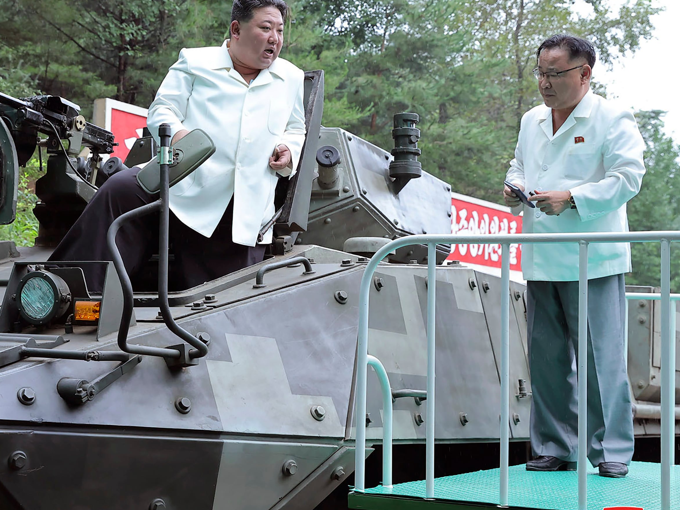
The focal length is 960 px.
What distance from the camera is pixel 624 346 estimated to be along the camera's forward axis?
3.84 m

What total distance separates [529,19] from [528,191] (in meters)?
28.8

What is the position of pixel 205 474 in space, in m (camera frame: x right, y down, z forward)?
(-0.41, 0.66, 2.89)

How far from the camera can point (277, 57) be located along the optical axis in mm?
4318

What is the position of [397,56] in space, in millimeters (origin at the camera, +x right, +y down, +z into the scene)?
(1330, -4588, 22313)

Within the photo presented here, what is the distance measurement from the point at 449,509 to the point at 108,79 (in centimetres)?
1528

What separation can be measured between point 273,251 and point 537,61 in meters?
1.41

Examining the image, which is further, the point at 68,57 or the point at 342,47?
the point at 342,47

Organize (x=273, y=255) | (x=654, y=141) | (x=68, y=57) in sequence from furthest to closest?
(x=654, y=141) → (x=68, y=57) → (x=273, y=255)

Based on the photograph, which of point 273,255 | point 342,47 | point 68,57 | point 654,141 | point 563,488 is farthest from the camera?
point 654,141

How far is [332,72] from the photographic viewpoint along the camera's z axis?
19311 mm

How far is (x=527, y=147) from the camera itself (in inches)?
160

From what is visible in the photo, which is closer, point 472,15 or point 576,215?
point 576,215

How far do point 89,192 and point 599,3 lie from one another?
2947 centimetres

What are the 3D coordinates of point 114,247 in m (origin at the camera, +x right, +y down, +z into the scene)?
(-0.64, -0.02, 2.71)

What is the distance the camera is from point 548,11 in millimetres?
30977

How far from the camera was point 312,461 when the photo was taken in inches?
125

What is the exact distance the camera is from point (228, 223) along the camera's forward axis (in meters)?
4.03

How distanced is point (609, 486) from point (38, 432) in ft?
6.62

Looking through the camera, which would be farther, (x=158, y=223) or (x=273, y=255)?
(x=273, y=255)

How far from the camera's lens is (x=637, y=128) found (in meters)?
3.79

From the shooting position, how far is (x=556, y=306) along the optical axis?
3.88 m

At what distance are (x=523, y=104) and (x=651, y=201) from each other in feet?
16.3
